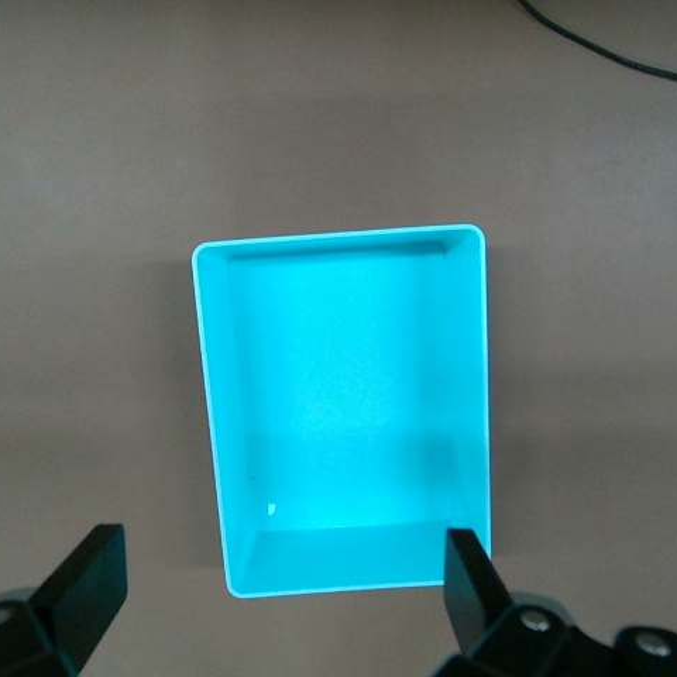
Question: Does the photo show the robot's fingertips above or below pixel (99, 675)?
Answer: above

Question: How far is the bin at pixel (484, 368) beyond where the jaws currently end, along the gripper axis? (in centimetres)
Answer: 30.1 centimetres

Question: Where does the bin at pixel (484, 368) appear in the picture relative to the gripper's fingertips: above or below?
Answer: above

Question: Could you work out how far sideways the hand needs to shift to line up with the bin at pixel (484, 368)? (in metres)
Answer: 0.148 metres to the right

